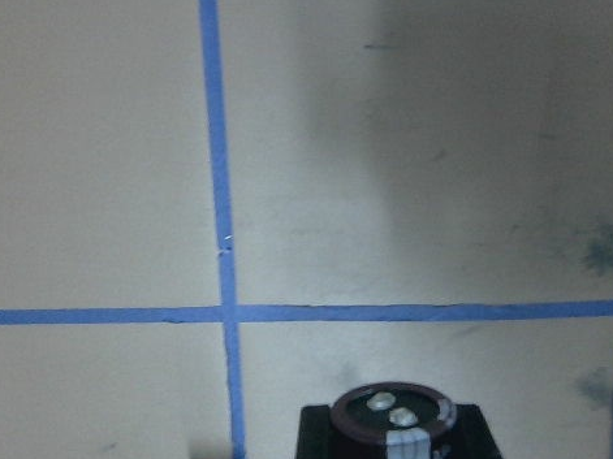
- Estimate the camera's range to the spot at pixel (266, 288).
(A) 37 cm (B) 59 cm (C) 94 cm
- A
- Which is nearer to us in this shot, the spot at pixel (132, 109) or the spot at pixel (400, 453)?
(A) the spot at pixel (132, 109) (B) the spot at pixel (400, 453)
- B
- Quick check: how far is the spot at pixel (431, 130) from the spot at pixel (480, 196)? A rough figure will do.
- 5 cm
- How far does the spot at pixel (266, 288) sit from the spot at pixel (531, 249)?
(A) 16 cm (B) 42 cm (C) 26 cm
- A
